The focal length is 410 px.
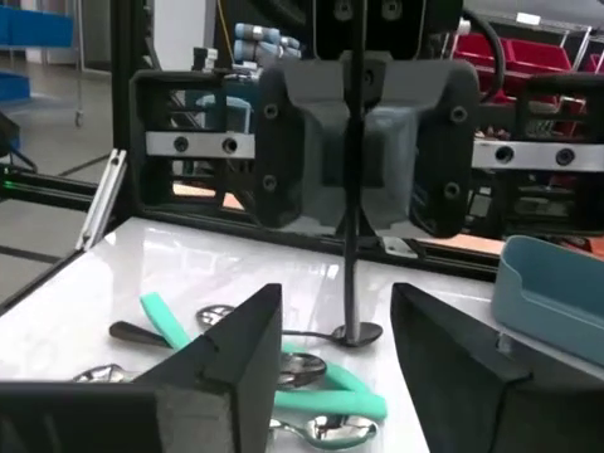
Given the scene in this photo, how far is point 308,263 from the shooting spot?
0.570 meters

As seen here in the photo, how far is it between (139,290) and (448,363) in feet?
1.408

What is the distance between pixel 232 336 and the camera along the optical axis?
73 mm

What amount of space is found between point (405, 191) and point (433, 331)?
0.160ft

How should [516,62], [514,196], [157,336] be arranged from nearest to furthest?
[514,196] < [157,336] < [516,62]

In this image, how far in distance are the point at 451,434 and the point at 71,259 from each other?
20.15 inches

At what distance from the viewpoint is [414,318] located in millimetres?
89

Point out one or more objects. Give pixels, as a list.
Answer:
- dark thin utensil [346,272]

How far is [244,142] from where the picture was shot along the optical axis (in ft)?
0.508

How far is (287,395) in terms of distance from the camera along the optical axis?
1.065 feet

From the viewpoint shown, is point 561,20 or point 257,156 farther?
point 561,20

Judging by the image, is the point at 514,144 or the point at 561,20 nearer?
the point at 514,144

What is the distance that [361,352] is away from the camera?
0.411m

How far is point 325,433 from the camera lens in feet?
0.985

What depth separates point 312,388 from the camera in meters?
0.347

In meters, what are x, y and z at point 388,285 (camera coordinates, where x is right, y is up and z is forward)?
(0.115, -0.078, 0.547)

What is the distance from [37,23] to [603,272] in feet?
14.184

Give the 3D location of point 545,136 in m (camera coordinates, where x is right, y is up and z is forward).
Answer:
(0.087, 0.032, 0.146)
